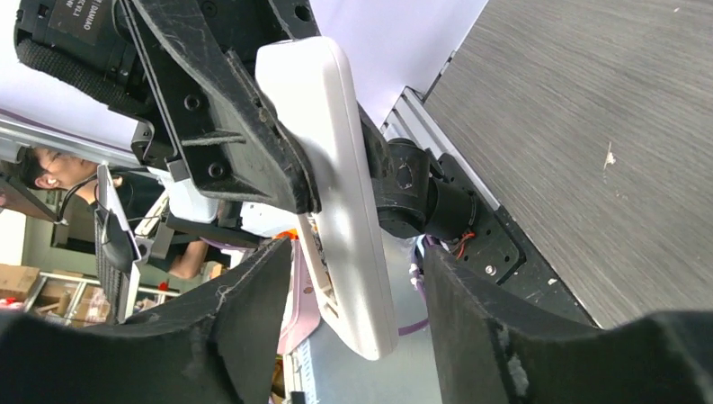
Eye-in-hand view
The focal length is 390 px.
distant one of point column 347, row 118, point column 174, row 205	Point column 174, row 205.
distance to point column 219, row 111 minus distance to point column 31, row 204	-45 centimeters.
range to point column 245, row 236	53 centimeters.
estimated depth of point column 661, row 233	27 centimeters.
